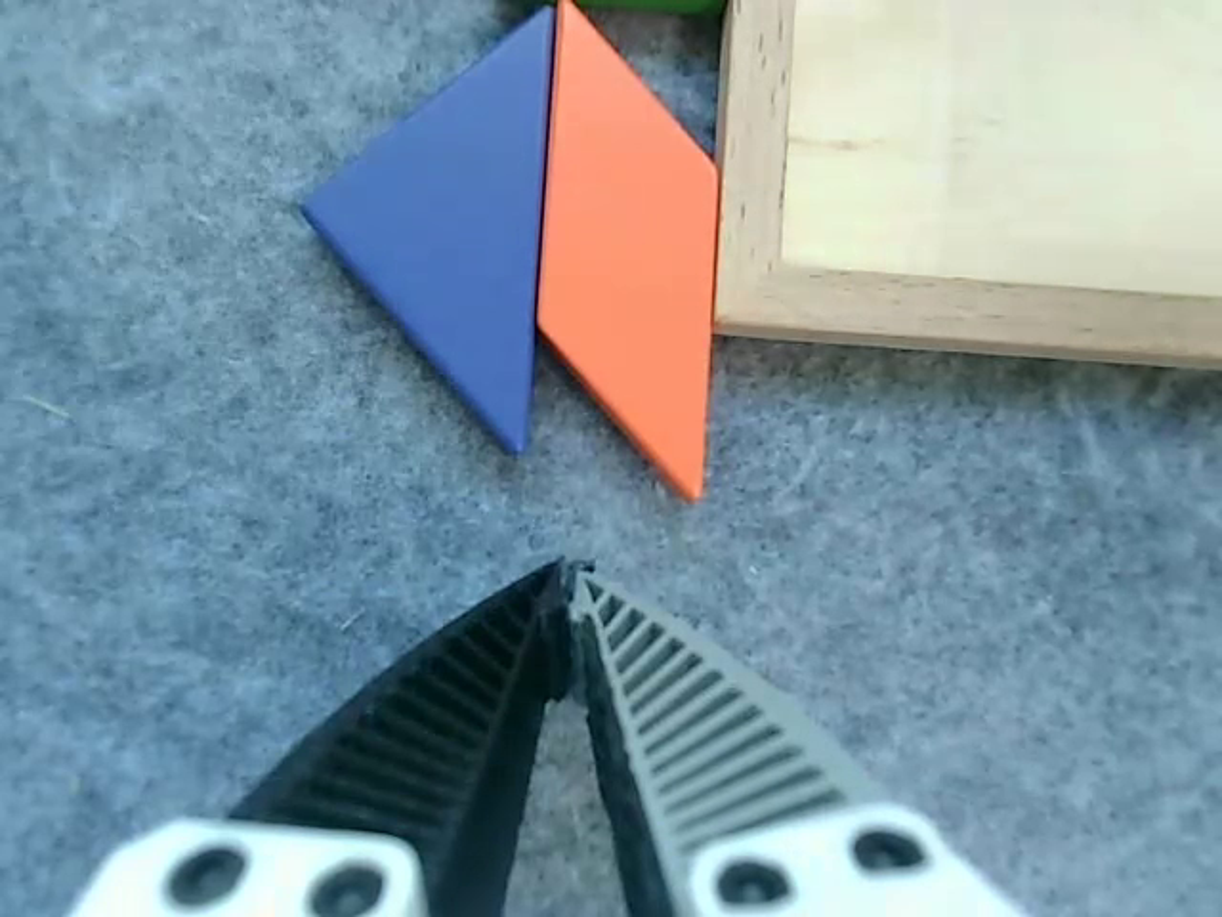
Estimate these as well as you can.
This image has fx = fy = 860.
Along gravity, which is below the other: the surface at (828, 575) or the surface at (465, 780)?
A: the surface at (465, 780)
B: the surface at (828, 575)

B

